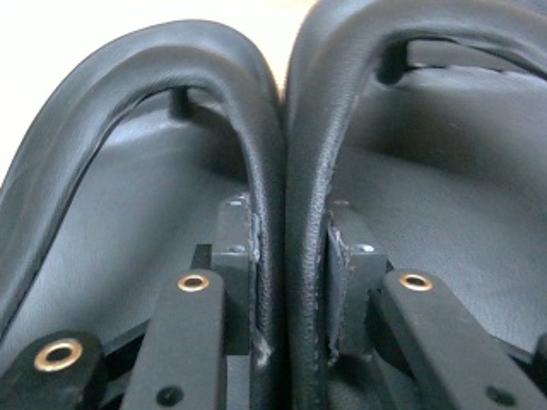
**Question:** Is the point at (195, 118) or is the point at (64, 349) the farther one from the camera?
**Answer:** The point at (195, 118).

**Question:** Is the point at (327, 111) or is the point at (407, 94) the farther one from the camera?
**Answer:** The point at (407, 94).

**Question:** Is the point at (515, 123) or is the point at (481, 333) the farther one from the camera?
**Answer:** The point at (515, 123).

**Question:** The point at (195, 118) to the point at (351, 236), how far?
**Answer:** About 11.6 cm.

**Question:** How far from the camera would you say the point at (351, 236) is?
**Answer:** About 8.0 cm.

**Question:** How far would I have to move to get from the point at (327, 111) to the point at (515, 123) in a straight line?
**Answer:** About 7.4 cm.

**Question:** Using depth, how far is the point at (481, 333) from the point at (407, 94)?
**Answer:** About 11.1 cm.

